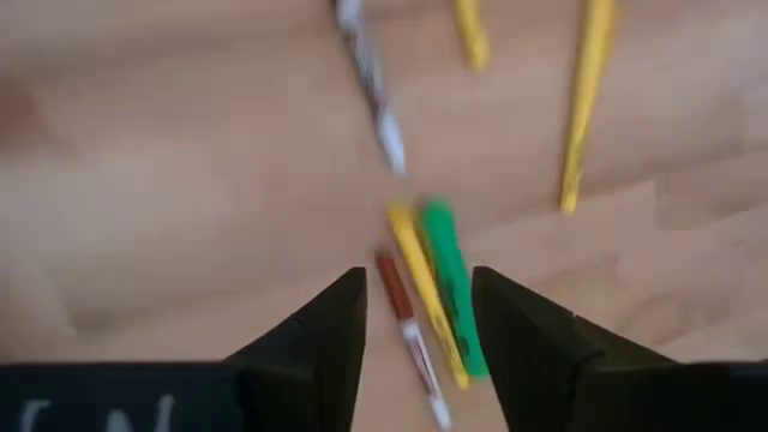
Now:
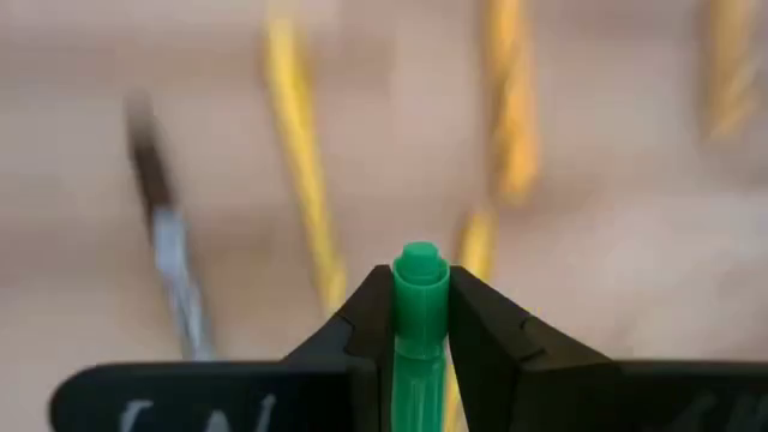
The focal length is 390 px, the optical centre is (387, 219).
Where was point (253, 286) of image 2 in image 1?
[412, 64]
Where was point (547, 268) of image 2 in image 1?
[662, 40]
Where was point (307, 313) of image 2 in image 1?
[455, 87]
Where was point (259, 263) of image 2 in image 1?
[415, 44]
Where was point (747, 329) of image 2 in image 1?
out of view
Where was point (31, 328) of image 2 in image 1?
[265, 103]
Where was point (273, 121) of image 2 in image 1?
out of view
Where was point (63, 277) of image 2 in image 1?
[277, 62]
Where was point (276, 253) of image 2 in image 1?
[427, 35]
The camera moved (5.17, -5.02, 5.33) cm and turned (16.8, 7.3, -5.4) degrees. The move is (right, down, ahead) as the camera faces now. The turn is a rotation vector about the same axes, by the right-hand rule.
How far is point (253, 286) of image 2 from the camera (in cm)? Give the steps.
Same point in image 1: (412, 64)
Lens distortion: small
Without the rotation = (412, 64) rotated by (-16.8, -7.3, 5.4) degrees = (370, 186)
Disparity in x = 370 - 253 = 117 px
Pixels from centre = 370 - 387 = -17 px
Depth = (focal length · move right - pixels from centre · move ahead) / disparity = (390 · 5.17 - (-17) · 5.33) / 117 = (2016.3 - (-90.61)) / 117 = 2106.91 / 117 = 18.0 cm
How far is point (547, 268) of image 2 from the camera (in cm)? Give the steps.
Same point in image 1: (662, 40)
Lens distortion: small
Without the rotation = (662, 40) rotated by (-16.8, -7.3, 5.4) degrees = (585, 193)
Disparity in y = 193 - 268 = -75 px
Pixels from centre = 193 - 219 = -26 px
Depth = (focal length · move down - pixels from centre · move ahead) / disparity = (390 · (-5.02) - (-26) · 5.33) / (-75) = (-1957.8 - (-138.58)) / (-75) = -1819.22 / (-75) = 24.3 cm
